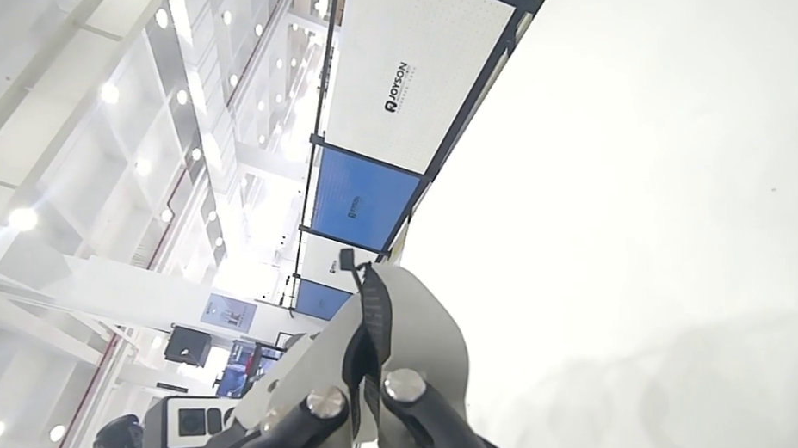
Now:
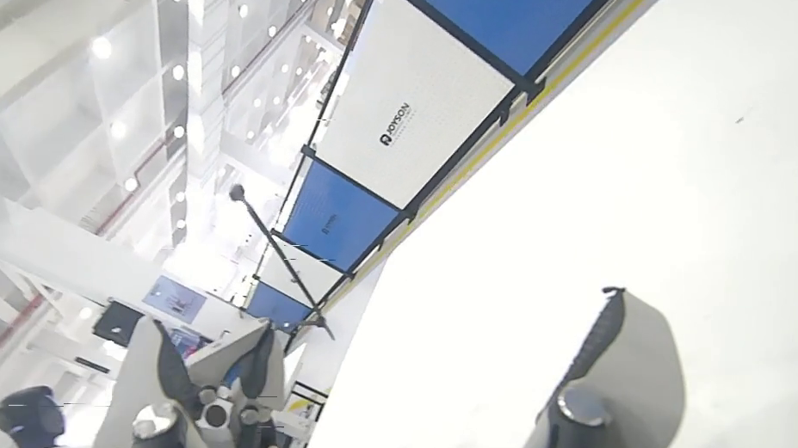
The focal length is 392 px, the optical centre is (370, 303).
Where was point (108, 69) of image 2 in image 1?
[120, 111]
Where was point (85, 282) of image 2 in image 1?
[149, 314]
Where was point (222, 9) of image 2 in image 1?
[207, 21]
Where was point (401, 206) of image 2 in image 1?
[421, 171]
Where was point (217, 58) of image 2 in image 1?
[214, 72]
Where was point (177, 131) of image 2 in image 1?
[195, 153]
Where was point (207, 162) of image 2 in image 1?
[228, 177]
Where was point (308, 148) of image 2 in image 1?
[316, 136]
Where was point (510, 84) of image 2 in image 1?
[510, 8]
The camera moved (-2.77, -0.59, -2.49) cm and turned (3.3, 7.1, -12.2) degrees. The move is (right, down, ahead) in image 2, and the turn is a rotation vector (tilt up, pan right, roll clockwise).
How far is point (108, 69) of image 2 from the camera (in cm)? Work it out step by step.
In image 1: (120, 111)
Lens distortion: too large to triangulate
Depth by eye: about 597.4 cm
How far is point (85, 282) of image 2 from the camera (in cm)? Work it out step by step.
In image 1: (149, 314)
Lens distortion: too large to triangulate
Depth by eye: about 512.6 cm
